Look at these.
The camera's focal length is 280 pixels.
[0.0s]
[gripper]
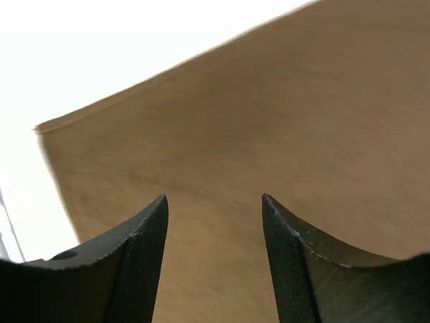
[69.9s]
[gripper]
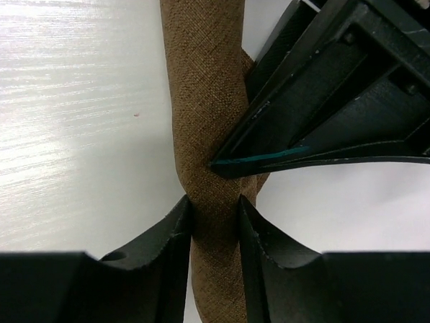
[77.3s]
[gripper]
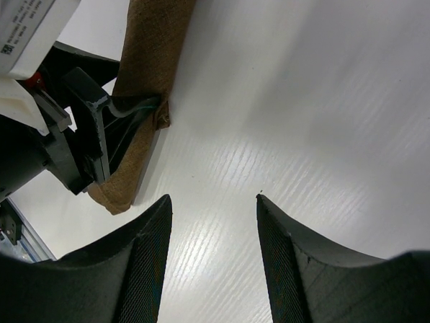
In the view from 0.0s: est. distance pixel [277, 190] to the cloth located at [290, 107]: 8 centimeters
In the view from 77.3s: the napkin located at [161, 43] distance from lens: 21 centimeters
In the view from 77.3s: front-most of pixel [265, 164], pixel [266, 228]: pixel [266, 228]
